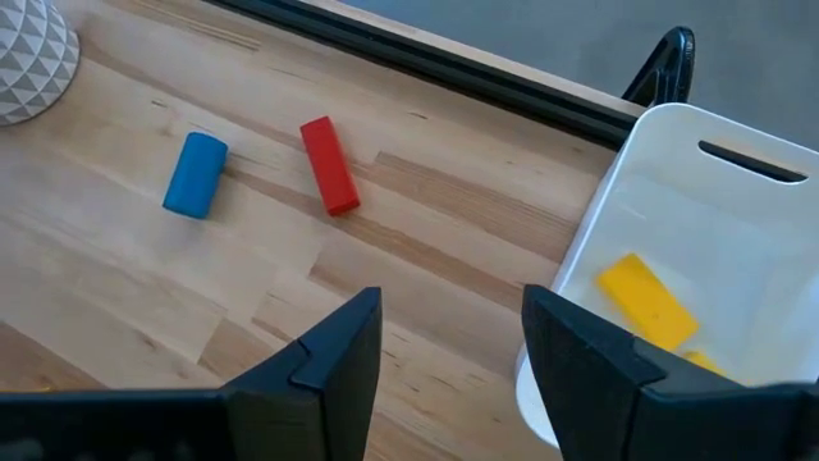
| closest to claw, the yellow block or the blue cylinder | the yellow block |
| the red bar horizontal side vs hand | left |
| forward reach from the fingertips to the red bar | 221 millimeters |
